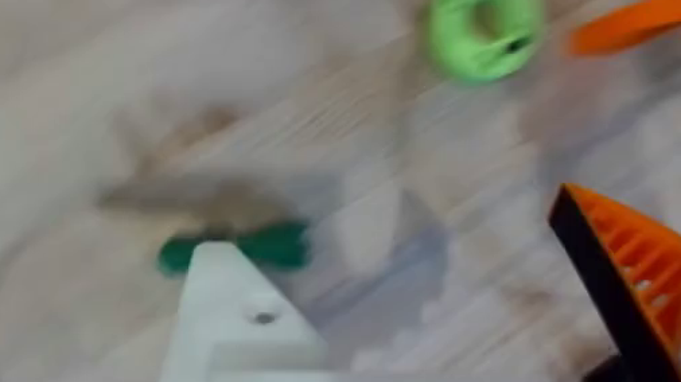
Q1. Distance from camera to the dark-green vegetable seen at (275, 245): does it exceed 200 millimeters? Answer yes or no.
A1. Yes.

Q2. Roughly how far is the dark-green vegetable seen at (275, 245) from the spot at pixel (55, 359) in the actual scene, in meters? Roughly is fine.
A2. 0.16 meters.

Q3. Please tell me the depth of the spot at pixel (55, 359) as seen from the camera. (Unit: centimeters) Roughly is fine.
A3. 31 centimeters.

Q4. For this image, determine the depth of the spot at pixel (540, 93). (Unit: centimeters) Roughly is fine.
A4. 43 centimeters.

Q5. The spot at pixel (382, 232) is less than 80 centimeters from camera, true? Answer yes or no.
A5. Yes.

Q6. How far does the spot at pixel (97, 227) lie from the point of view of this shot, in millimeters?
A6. 326 millimeters.

